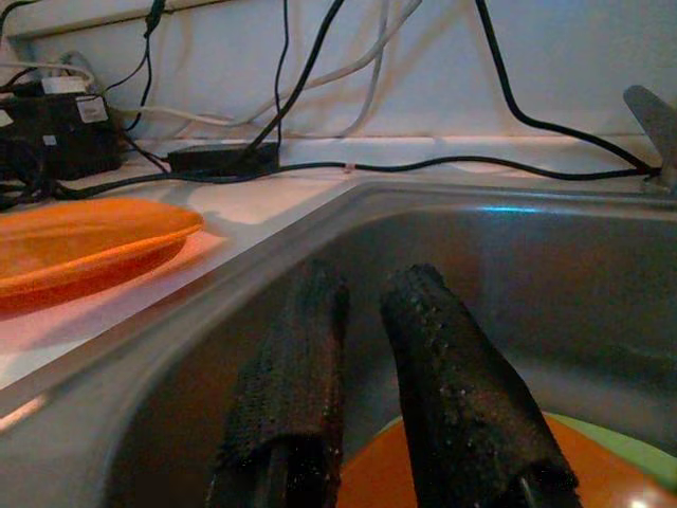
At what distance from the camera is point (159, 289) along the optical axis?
0.24 m

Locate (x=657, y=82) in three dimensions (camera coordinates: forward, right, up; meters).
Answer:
(0.357, 0.271, 0.143)

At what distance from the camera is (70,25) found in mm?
627

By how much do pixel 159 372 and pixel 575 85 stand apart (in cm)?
40.8

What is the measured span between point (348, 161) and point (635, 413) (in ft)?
1.20

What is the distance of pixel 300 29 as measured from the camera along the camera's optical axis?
46.6cm

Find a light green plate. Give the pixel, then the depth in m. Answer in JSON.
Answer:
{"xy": [635, 450], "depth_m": 0.304}

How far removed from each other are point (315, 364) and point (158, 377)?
14.2 centimetres

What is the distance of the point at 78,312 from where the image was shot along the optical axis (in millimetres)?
223

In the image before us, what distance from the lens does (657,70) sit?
354 mm

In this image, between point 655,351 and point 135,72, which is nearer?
point 655,351

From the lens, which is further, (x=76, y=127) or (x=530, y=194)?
(x=76, y=127)

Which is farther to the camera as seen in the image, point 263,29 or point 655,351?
point 263,29

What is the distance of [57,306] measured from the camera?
231mm

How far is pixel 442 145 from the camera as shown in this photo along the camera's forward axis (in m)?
0.45

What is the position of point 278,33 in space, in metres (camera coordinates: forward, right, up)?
(0.480, -0.067, 0.247)

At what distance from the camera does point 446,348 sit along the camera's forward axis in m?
0.07

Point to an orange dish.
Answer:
[593, 466]

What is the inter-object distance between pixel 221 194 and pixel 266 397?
412 millimetres
